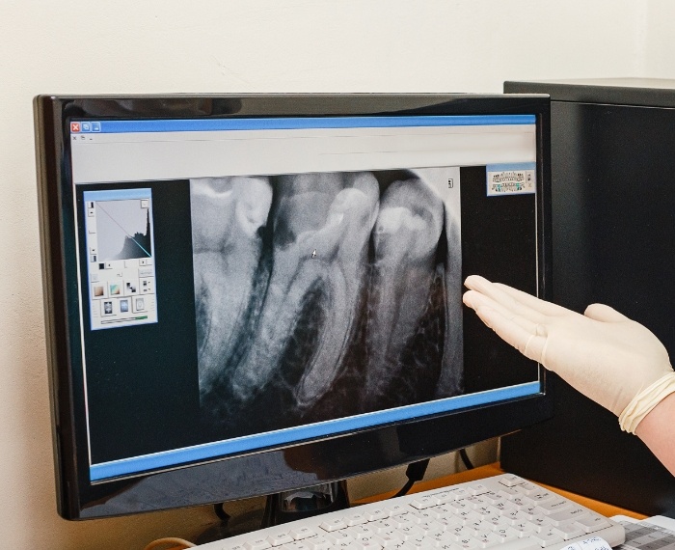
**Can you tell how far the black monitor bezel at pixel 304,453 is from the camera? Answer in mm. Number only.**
1183

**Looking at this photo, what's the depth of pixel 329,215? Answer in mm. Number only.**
1182

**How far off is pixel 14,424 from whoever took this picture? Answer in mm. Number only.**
1220

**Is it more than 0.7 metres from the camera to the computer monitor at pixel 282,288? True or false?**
True.

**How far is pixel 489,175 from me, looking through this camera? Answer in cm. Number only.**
126.3

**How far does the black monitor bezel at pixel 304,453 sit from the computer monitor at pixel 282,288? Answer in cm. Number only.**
14.6

